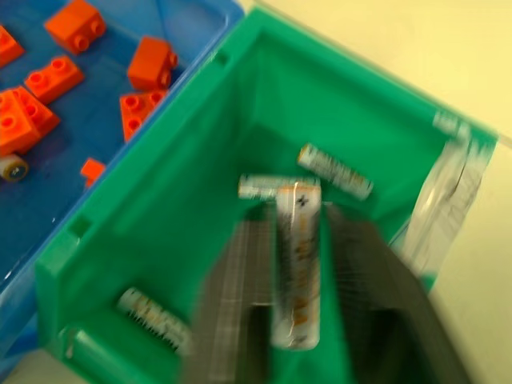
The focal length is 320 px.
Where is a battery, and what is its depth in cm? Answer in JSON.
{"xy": [322, 164], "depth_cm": 19.6}
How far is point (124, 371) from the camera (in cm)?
11.6
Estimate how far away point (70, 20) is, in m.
0.212
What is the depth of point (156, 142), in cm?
12.7
